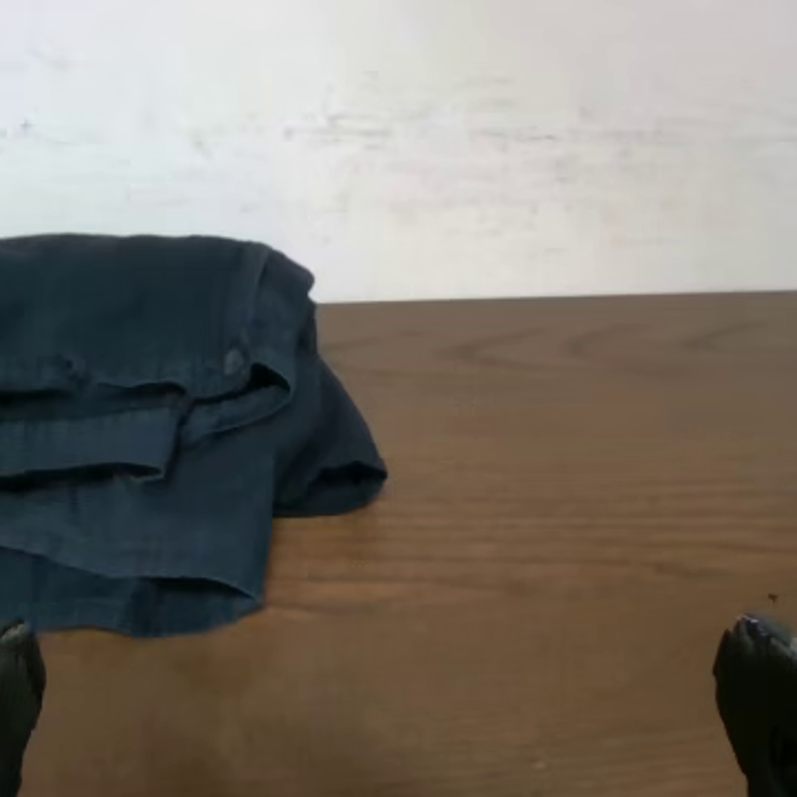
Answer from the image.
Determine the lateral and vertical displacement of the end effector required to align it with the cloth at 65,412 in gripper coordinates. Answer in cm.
16.2 cm left and 9.3 cm down
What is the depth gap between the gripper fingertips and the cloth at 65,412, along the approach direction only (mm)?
252 mm
